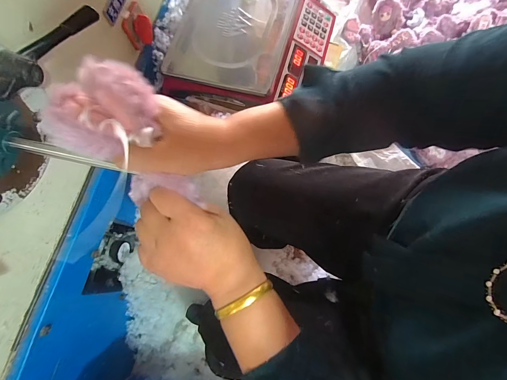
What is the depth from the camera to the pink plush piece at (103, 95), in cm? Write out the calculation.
Edges: (42, 112), (157, 112)
Physical span across the line of sight: about 9.2 cm
Span in pixels = 157 - 42 = 115 px
Focal length: about 280 px
Distance = focal length * physical span / span in pixels = 280 * 9.2 / 115 = 22.4 cm
